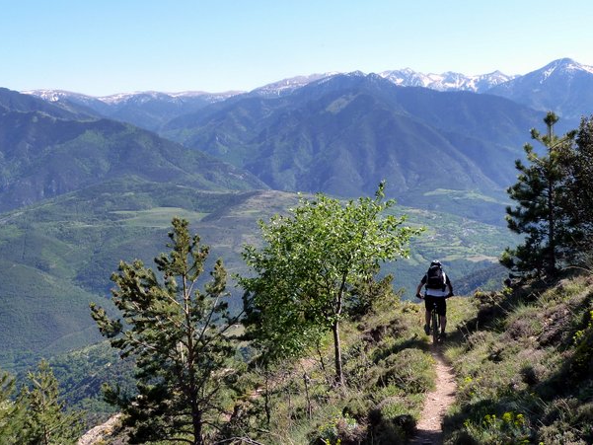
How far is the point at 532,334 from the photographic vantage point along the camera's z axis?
13.3 metres

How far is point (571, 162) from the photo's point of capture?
2150 centimetres

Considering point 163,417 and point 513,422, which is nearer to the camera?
point 513,422

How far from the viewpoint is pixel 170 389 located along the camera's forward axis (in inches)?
703

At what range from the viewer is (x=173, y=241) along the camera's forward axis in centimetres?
1703

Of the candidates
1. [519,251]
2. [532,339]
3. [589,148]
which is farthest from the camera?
[519,251]

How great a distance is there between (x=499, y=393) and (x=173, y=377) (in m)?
11.7

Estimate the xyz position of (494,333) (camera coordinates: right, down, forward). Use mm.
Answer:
(6526, 3670, 15628)

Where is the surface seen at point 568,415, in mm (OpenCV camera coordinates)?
(4263, 3028, 7403)

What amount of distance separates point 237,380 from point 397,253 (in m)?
7.86

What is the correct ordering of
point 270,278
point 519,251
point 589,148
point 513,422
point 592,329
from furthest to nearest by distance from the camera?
point 519,251 > point 589,148 > point 270,278 > point 592,329 > point 513,422

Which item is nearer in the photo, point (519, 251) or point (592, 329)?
point (592, 329)

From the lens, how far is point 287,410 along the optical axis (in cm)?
1626

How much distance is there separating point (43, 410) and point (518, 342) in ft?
107

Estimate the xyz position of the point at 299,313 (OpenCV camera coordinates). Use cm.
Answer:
(10, 300, 1589)

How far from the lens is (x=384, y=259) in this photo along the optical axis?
16609 millimetres

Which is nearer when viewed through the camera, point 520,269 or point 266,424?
point 266,424

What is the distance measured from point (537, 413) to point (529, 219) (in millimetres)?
18052

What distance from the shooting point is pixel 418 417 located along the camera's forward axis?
35.8ft

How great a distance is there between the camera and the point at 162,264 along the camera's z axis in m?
17.1

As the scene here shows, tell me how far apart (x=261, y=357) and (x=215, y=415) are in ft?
16.6

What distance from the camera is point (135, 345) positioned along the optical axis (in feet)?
55.5

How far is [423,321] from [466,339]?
6234 millimetres
